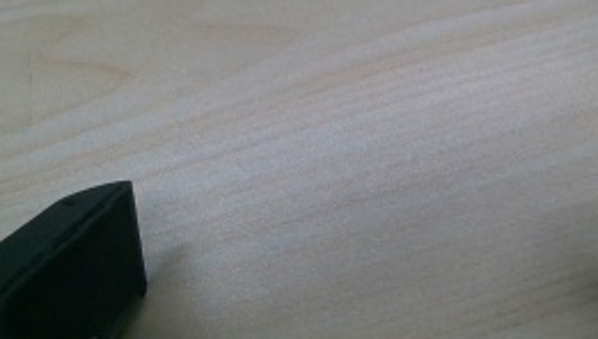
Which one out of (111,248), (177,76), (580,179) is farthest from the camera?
(177,76)

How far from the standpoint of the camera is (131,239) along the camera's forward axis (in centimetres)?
8.4

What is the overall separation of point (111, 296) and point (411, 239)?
55 millimetres

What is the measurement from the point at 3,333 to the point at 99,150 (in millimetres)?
62

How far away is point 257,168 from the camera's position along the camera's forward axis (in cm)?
10.8

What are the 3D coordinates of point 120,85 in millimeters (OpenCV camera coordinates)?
(-42, -20, 122)

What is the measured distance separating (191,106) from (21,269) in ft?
0.204

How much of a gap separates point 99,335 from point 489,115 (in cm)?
8.8

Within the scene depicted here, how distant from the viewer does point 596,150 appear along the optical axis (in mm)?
104

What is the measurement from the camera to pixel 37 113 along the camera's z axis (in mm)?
120

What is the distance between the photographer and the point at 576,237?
9.5cm

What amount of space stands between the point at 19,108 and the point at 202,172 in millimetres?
48

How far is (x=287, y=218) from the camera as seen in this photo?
10.2cm

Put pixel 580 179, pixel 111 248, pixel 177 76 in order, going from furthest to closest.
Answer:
pixel 177 76, pixel 580 179, pixel 111 248

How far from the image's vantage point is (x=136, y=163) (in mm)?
112

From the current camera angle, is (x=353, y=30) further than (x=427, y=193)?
Yes

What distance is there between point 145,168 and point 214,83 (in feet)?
0.085

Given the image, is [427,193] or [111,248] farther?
[427,193]

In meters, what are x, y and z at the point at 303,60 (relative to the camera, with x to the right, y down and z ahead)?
(0.001, -0.026, 0.121)

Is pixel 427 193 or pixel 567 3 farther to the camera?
pixel 567 3

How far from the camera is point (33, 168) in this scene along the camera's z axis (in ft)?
0.371

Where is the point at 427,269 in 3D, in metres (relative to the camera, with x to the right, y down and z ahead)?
(0.025, 0.019, 0.095)

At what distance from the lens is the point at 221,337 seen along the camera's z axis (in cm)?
9.3
